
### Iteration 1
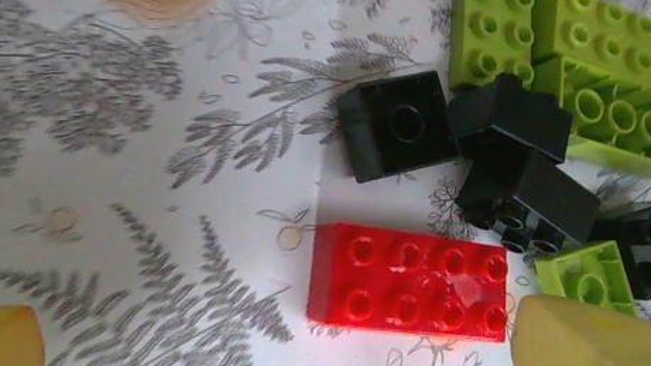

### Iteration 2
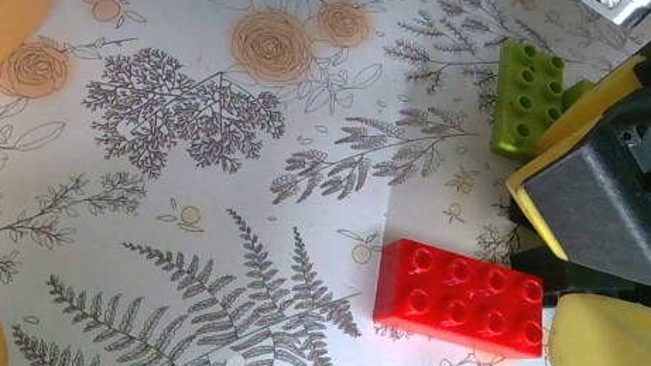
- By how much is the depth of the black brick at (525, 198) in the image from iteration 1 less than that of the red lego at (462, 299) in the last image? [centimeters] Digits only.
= 3.3
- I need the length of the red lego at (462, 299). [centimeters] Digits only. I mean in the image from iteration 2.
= 6.6
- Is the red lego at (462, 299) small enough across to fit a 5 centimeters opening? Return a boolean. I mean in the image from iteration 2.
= True
